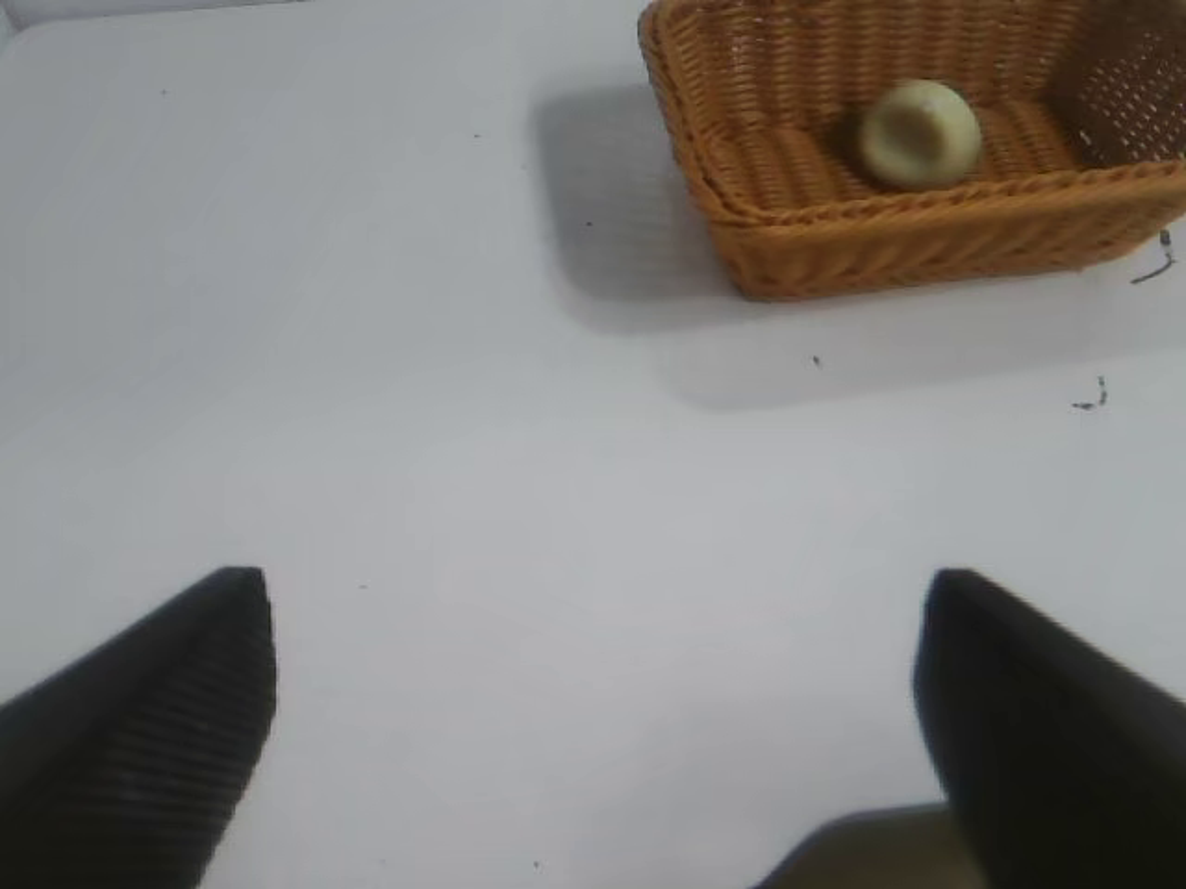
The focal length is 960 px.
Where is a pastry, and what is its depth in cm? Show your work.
Position in the image: (918, 136)
Opposite edges: (857, 135), (981, 135)
Span in the image = 981 - 857 = 124 px
Real span: about 6.0 cm
Depth = focal length * real span / span in the image = 960 * 6.0 / 124 = 46.5 cm
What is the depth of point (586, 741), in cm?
33.8
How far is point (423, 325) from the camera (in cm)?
45.6
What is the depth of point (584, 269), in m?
0.48
